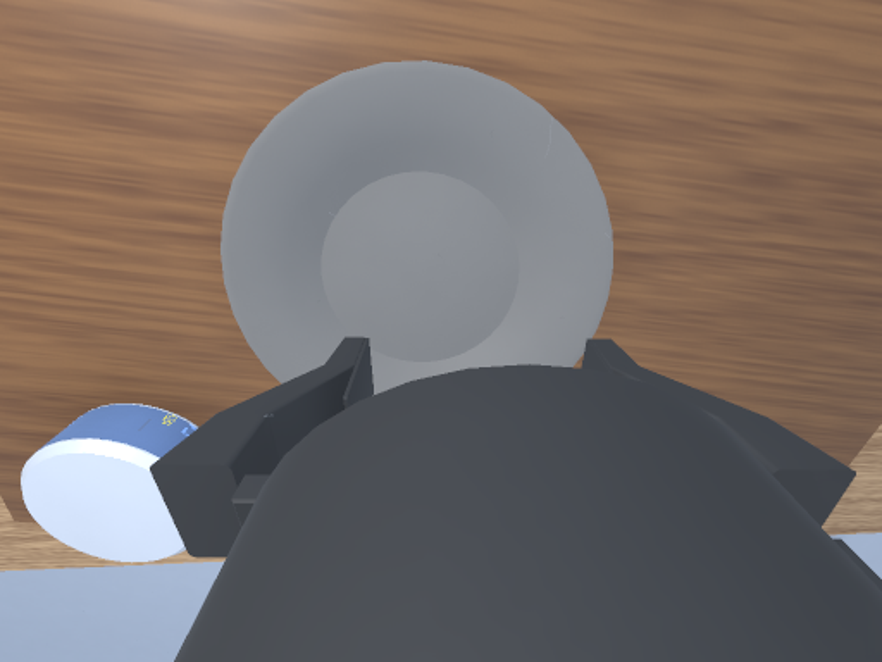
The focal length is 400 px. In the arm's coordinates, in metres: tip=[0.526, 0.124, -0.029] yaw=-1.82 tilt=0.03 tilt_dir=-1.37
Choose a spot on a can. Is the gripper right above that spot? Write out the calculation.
Can: at (107, 483)
Spot straight below the gripper: (461, 291)
Gap right in the image ~ -0.166 m
Gap up in the image ~ -0.083 m
Image right, in the arm's axes = (cos(yaw), sin(yaw)) = (cos(-1.82), sin(-1.82)) = (-0.247, -0.969)
Image up, in the arm's axes = (-sin(yaw), cos(yaw)) = (0.969, -0.247)
Move = gap right * image right + gap up * image up = -0.166 * (-0.247, -0.969) + (-0.083) * (0.969, -0.247) = (-0.039, 0.181) m
New position = tip + move = (0.526, 0.124) + (-0.039, 0.181) = (0.487, 0.305) m
Distance to move = sqrt((-0.039)**2 + 0.181**2) = 0.185 m
Lined up (within 0.02 m)? 0.185 >= 0.02, so no
